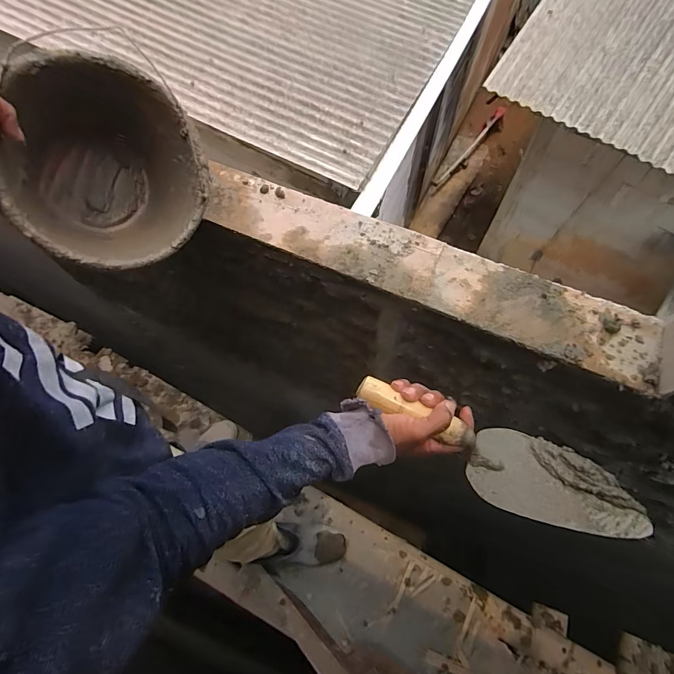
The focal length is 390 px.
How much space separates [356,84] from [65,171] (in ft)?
6.657

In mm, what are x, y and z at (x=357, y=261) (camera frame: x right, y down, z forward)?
(33, -119, 621)

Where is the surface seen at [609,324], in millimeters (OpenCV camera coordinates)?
(390, -18, 557)

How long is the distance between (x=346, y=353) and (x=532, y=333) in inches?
17.12

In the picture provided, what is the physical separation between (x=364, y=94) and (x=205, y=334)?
166.9 centimetres

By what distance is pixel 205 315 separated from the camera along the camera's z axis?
1164mm

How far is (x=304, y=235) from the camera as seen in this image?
643mm

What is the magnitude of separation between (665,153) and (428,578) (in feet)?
7.553

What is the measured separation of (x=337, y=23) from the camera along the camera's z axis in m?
2.317

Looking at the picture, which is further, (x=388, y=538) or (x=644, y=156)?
(x=644, y=156)

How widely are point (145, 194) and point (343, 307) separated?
37.7cm

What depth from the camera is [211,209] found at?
0.673 metres

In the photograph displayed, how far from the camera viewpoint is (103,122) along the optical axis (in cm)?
60.0

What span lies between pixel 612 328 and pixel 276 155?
185.4cm

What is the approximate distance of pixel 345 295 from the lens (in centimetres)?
67.7

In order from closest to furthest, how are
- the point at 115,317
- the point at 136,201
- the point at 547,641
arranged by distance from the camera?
the point at 136,201
the point at 547,641
the point at 115,317

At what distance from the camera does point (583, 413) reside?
0.674 meters

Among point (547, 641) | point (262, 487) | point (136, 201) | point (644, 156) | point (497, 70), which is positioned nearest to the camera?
point (262, 487)

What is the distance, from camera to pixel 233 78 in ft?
7.077

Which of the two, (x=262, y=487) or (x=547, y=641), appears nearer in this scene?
(x=262, y=487)

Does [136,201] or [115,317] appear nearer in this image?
[136,201]

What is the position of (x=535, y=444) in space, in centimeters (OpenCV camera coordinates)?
(23.1, 12.4, 45.2)

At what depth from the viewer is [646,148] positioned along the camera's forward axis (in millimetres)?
1997
